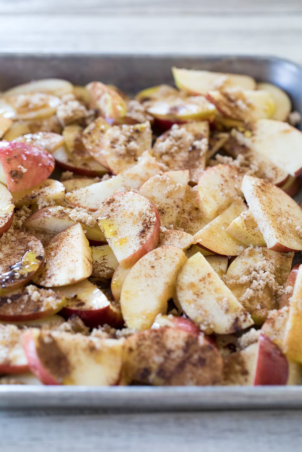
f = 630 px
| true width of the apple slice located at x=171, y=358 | 1.4 inches |
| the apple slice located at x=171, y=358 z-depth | 15.3 inches |
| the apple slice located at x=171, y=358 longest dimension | 2.4 inches |
